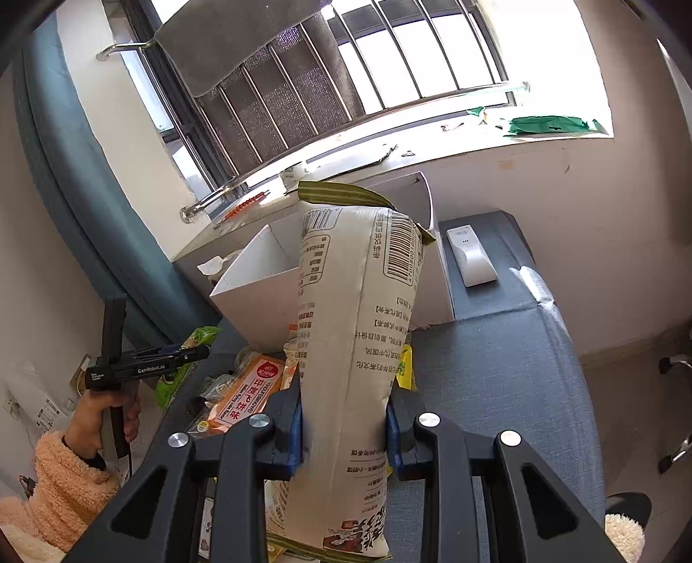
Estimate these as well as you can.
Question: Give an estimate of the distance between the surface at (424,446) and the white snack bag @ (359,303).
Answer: 1.9 inches or so.

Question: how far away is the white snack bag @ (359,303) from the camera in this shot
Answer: Roughly 3.3 inches from the viewpoint.

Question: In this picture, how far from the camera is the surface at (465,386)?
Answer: 8.8 inches from the camera.

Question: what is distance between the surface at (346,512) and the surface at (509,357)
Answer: ~8.7 inches

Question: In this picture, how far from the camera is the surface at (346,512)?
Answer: Maybe 2.8 inches.

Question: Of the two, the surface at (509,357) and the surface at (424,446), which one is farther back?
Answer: My answer is the surface at (509,357).

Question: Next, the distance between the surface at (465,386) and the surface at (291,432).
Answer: Looks like 8.1 inches.

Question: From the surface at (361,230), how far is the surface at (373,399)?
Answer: approx 2.2 inches

